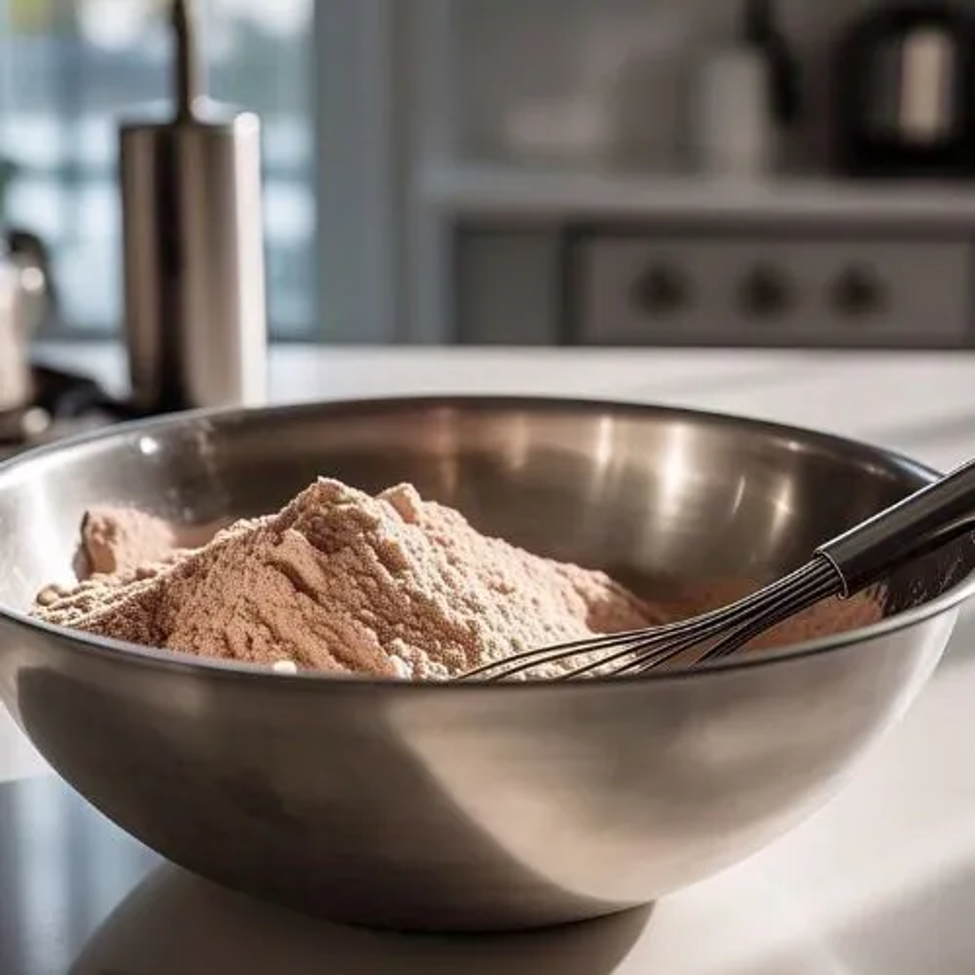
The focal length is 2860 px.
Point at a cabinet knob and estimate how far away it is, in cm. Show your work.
Pixel: (662, 291)
Endpoints: (632, 297), (689, 285)
Apparent span = sqrt((689 - 632)^2 + (297 - 285)^2) = 58 px
Actual span ≈ 4.5 cm
Depth = focal length * actual span / apparent span = 2860 * 4.5 / 58 = 221.9 cm
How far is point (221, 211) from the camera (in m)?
1.379
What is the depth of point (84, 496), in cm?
106.9
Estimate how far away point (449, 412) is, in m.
1.128
